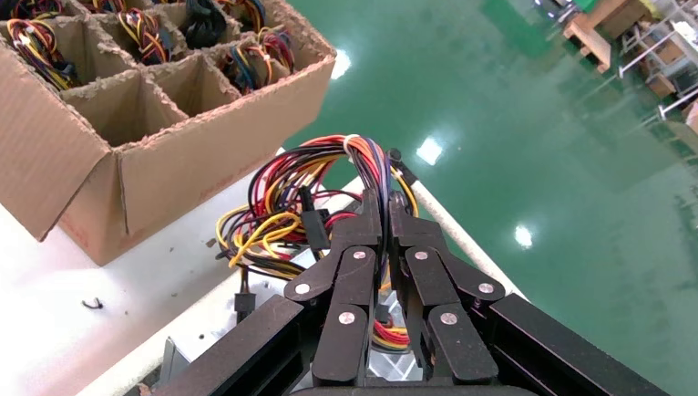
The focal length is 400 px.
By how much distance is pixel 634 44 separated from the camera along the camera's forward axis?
5872 mm

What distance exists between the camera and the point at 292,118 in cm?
65.4

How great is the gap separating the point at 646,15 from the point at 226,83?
7269 millimetres

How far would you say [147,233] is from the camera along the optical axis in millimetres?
598

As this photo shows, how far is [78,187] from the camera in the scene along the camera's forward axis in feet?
1.233

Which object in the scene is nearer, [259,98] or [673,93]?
[259,98]

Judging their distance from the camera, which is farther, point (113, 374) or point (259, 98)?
point (259, 98)

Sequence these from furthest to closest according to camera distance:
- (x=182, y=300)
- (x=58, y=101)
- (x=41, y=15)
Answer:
(x=182, y=300) → (x=41, y=15) → (x=58, y=101)

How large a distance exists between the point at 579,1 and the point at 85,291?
623.0 centimetres

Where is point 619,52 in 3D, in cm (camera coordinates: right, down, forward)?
(422.9, -227.7, 609.5)

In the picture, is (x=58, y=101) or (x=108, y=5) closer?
(x=58, y=101)

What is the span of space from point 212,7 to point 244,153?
20.9 cm

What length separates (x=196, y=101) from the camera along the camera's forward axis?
0.564 meters

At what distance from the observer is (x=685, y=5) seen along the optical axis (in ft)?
17.870

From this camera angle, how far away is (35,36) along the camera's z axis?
0.393 meters

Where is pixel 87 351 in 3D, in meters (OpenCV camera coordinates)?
(-0.343, 0.202, 0.523)

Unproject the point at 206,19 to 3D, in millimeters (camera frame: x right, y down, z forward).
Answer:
(-196, -245, 549)

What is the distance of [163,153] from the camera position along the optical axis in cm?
42.1

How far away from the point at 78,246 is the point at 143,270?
0.093 metres

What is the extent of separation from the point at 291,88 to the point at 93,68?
24.8cm

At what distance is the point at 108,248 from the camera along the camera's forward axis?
0.535 m

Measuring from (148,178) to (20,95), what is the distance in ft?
0.427

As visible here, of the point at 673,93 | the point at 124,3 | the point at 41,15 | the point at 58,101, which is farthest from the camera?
the point at 673,93
